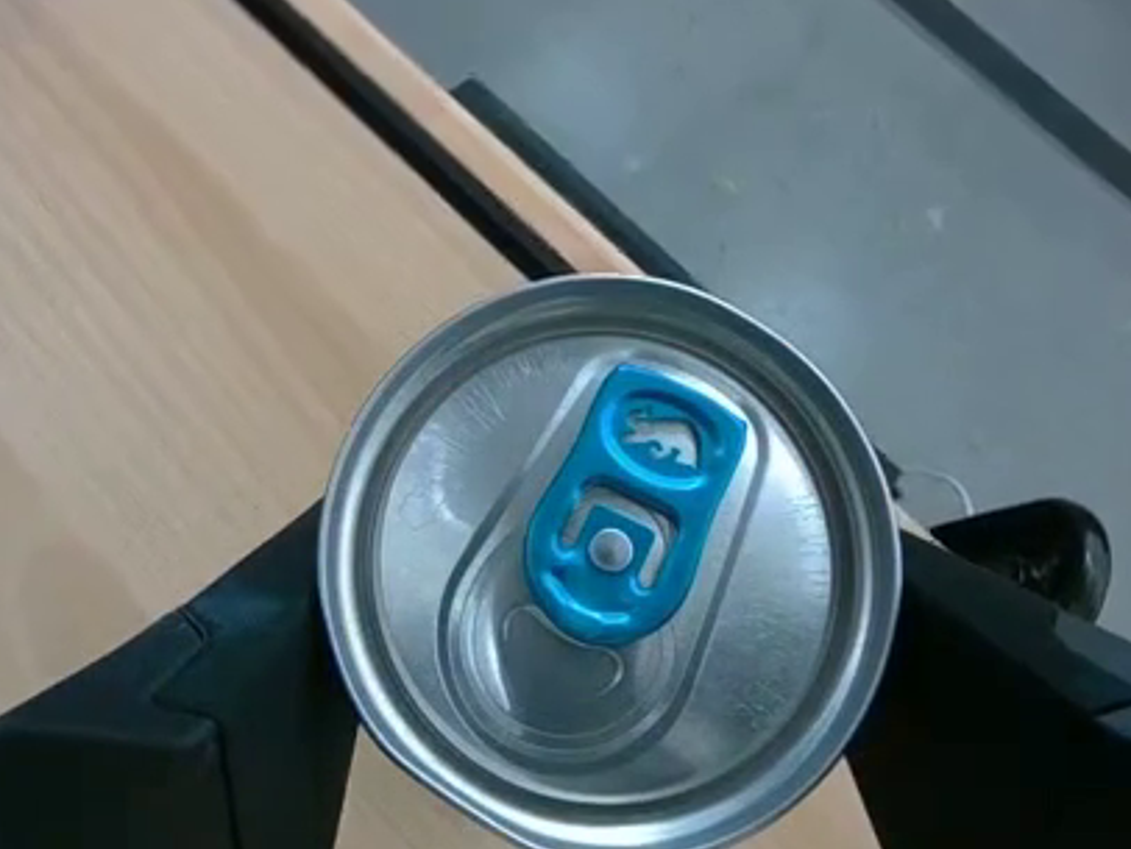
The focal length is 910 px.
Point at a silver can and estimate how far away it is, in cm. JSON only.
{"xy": [614, 546], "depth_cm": 7.7}
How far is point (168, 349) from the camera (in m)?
0.230
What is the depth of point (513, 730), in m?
0.075
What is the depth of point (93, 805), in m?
0.045
